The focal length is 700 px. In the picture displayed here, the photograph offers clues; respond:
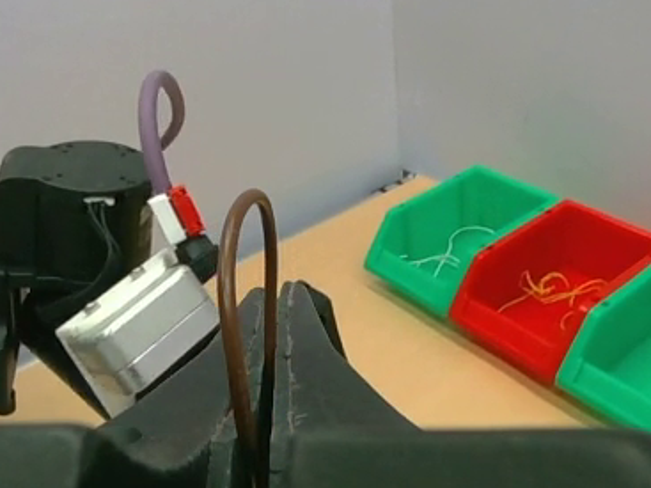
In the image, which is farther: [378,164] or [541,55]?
[378,164]

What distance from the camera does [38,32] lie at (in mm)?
650

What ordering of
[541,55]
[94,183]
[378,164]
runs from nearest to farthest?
[94,183] → [541,55] → [378,164]

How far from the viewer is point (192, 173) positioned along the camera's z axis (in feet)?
2.668

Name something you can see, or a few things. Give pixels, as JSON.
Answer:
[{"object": "brown cable", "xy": [231, 297]}]

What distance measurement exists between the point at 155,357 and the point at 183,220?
47 millimetres

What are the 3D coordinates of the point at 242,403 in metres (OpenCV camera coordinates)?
(-0.010, 0.019, 0.086)

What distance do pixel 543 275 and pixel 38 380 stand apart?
1.714ft

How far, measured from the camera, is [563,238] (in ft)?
2.394

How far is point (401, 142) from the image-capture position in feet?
3.284

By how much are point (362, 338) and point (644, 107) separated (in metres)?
0.350

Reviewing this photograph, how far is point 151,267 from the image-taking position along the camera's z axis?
24.3 centimetres

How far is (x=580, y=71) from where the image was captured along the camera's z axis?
0.709 metres

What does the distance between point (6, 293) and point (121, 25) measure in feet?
1.488

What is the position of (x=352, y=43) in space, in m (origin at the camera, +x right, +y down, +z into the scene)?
(0.033, -0.254, 0.880)

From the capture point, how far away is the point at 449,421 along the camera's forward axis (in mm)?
601

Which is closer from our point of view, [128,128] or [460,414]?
[460,414]

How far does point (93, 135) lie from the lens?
72.3cm
